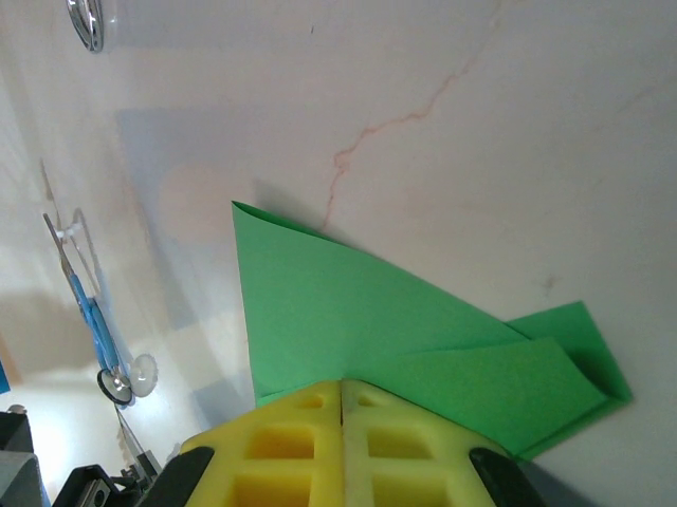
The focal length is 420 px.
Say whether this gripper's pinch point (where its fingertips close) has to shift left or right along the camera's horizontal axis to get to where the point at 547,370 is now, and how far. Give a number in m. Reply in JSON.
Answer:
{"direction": "right", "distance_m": 0.027}

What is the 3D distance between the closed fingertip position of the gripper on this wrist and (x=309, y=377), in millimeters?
13

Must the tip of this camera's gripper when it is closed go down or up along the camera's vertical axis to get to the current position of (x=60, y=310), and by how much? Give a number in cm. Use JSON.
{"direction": "down", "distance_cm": 5.8}

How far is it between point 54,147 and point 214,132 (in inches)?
18.11

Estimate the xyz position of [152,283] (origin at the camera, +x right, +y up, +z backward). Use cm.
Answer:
(-10.6, -1.7, -23.9)

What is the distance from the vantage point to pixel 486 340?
0.203 feet

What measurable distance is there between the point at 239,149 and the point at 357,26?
0.171 ft

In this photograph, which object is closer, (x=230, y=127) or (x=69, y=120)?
(x=230, y=127)

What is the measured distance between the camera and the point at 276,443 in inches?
2.87

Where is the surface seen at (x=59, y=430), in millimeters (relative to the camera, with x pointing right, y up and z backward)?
(-447, -286, -665)

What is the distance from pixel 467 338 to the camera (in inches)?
2.53

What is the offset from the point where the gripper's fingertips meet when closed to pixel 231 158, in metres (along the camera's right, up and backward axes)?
(-0.030, 0.060, -0.020)

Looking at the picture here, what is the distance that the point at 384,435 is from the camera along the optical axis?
7.2cm

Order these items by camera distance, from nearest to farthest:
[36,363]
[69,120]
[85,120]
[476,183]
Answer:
[476,183]
[85,120]
[69,120]
[36,363]

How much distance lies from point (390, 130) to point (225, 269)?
0.295ft

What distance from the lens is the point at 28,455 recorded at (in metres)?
0.118

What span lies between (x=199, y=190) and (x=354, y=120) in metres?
0.083

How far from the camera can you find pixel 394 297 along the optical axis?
7.4 centimetres

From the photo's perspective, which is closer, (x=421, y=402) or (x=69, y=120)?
(x=421, y=402)

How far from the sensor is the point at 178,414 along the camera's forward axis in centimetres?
28.5

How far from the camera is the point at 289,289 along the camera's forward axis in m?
0.099

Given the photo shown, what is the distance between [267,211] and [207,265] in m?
0.056

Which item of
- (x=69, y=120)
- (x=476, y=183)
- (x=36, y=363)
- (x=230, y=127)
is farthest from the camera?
(x=36, y=363)

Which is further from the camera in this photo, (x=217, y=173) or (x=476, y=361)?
(x=217, y=173)

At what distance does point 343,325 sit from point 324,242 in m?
0.018

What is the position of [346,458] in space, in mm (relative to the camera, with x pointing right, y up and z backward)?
(1, -30, -61)

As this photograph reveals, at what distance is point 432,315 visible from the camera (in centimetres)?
6.9
